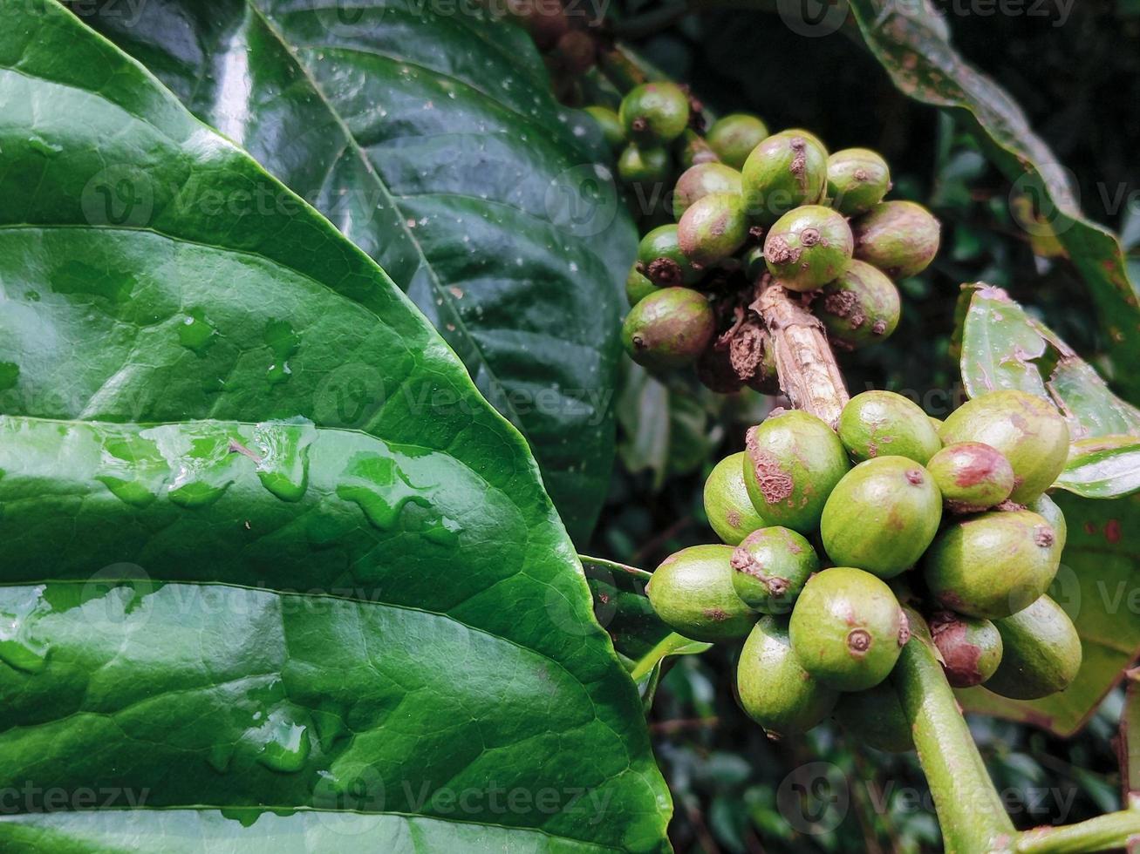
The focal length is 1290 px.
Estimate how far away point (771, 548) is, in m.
0.140
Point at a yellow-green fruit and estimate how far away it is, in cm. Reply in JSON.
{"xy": [1014, 437], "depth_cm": 14.1}
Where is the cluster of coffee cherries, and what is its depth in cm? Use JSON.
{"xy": [881, 558], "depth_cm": 13.5}
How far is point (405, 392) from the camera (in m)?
0.152
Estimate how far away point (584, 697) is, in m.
0.155
